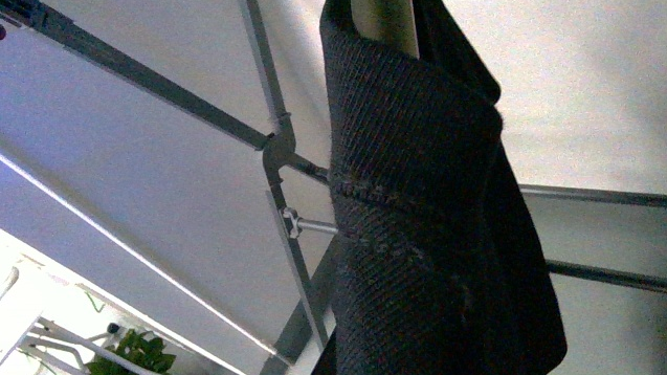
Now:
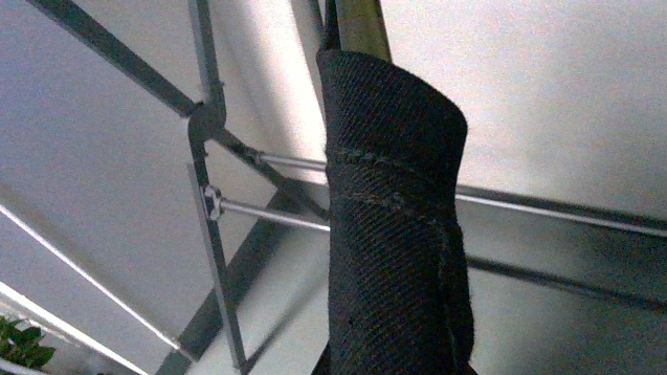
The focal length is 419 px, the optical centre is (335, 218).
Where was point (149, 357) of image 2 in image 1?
[250, 362]
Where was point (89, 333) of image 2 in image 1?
[199, 344]
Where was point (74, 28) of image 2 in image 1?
[161, 93]
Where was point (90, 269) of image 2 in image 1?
[194, 289]
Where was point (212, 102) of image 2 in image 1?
[281, 131]
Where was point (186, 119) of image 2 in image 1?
[261, 151]
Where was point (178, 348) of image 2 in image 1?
[275, 353]
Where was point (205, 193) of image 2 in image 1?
[284, 215]
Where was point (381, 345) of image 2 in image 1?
on the gripper
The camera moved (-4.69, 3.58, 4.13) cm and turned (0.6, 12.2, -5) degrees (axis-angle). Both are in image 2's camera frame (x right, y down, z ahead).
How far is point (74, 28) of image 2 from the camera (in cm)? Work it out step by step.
Match in image 1: (161, 93)
Lens distortion: small
Corrected for the turn = (161, 93) rotated by (-0.6, -12.2, 5) degrees = (59, 63)
Shift in y = 63 - 28 = 35 px
Pixels from centre = 63 - 218 = -155 px
Depth = (focal length * move down - pixels from centre * move ahead) / shift = (419 * 3.58 - (-155) * 4.13) / 35 = (1500.02 - (-640.15)) / 35 = 2140.17 / 35 = 61.1 cm
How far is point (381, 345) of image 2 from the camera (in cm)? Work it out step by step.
Match in image 1: it moves with the camera, so can't triangulate
Depth by eye: about 6.0 cm
